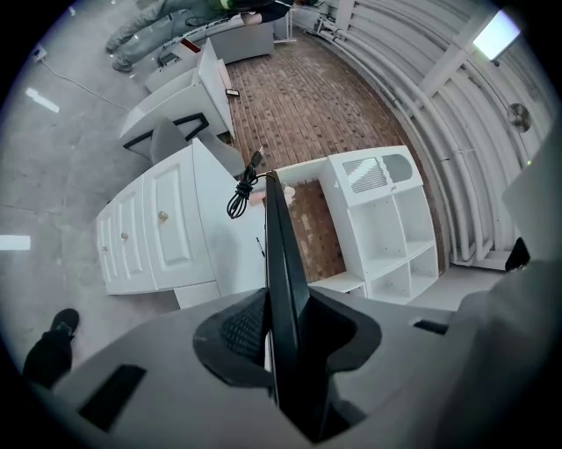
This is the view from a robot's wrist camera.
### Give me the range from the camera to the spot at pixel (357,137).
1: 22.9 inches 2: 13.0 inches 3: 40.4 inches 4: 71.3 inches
3

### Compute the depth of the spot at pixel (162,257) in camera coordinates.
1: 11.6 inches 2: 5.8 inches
1

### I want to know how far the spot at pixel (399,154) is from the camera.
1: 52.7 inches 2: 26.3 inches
2

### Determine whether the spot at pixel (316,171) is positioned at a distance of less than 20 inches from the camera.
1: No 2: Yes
1

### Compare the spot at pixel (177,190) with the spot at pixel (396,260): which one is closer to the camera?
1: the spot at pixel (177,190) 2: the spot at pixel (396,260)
1

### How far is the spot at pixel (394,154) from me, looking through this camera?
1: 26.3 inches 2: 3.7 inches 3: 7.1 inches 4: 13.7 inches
1

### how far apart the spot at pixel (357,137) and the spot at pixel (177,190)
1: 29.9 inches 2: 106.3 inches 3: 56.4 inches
3

